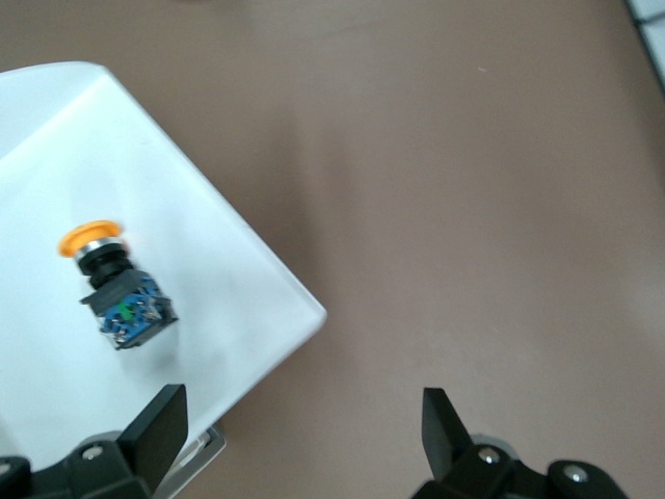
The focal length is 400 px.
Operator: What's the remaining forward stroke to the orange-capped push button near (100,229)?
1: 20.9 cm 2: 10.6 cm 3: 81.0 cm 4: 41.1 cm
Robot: 2: 10.6 cm
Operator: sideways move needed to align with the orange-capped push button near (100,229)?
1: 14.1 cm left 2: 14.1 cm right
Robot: 1: 14.1 cm left
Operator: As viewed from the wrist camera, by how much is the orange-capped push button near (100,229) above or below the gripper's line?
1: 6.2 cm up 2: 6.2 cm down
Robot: 1: 6.2 cm up
